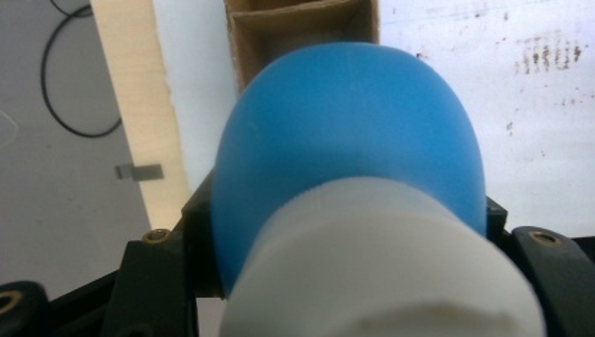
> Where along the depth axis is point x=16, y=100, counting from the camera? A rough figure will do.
107 cm
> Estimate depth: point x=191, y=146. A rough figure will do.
40 cm
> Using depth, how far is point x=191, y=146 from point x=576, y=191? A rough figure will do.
50 cm
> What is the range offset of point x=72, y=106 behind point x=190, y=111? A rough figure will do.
68 cm
